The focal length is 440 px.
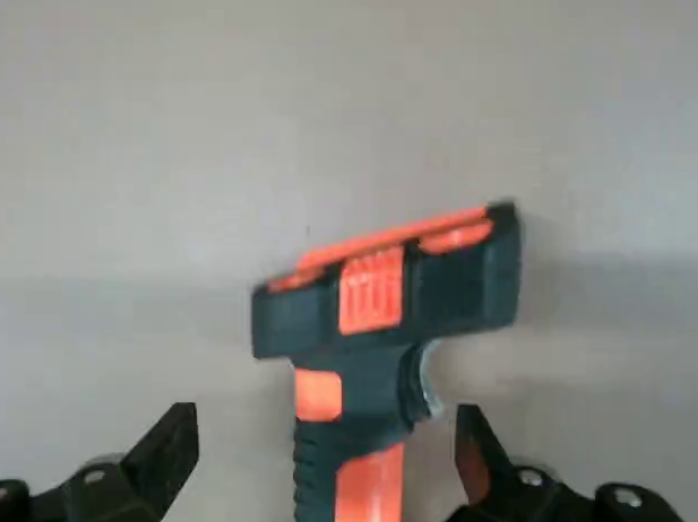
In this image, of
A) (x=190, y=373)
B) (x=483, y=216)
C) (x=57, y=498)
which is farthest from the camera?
(x=190, y=373)

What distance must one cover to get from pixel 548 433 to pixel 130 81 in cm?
27.4

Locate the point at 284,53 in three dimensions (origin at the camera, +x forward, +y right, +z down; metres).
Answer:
(0.219, -0.032, -0.103)

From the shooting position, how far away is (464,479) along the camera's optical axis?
4.89 inches

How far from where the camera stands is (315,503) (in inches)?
7.02

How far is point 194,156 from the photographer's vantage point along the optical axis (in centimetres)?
22.8

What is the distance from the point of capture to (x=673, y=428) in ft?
0.627

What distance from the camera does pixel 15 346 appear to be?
0.809 feet

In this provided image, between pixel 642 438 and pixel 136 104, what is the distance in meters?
0.297

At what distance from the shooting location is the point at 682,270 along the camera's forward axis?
0.190 metres

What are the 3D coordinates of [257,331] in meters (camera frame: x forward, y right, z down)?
(0.180, -0.037, 0.029)

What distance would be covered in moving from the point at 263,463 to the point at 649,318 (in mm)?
197

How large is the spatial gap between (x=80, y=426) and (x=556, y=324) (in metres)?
0.254

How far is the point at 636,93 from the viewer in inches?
7.60

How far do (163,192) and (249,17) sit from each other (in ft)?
0.326

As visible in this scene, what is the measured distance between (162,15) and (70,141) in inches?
3.31

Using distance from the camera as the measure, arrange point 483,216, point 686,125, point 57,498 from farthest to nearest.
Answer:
point 686,125 → point 483,216 → point 57,498

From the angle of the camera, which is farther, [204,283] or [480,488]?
[204,283]

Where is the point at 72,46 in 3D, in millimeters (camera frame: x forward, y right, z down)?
(239, -150, -116)

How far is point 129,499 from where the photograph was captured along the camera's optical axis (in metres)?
0.084

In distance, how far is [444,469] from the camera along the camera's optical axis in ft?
0.682

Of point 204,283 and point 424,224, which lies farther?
point 204,283
